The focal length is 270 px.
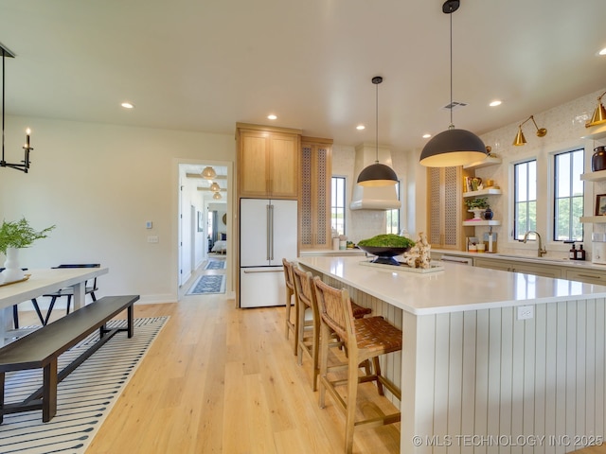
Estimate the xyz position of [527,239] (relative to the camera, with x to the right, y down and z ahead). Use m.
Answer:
(3.34, 0.19, 3.95)

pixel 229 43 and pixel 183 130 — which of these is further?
pixel 183 130

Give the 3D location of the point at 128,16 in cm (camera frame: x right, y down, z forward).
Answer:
(-136, -164, 207)

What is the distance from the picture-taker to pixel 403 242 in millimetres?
2391

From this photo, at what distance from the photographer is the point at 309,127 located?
436cm

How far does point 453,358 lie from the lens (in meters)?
1.27

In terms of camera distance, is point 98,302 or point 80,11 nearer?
point 80,11

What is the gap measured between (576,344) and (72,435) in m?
2.97

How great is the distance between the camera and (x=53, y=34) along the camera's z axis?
7.43 feet

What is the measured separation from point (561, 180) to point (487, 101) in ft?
4.95

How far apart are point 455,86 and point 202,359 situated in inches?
157

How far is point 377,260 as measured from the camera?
2.59m

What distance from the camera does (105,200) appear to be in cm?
423

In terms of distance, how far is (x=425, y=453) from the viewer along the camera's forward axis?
125 cm

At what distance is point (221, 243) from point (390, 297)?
11.3 metres

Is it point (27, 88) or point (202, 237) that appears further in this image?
point (202, 237)

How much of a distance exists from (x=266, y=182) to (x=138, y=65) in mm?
2116

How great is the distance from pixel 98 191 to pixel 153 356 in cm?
301

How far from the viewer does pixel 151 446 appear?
4.99 ft

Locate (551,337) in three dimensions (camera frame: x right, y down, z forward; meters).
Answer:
(1.33, 0.59, 1.42)

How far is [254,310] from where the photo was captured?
13.4ft

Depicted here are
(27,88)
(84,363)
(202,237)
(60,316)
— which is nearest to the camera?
(84,363)

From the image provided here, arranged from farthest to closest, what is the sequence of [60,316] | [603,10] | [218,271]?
[218,271], [60,316], [603,10]
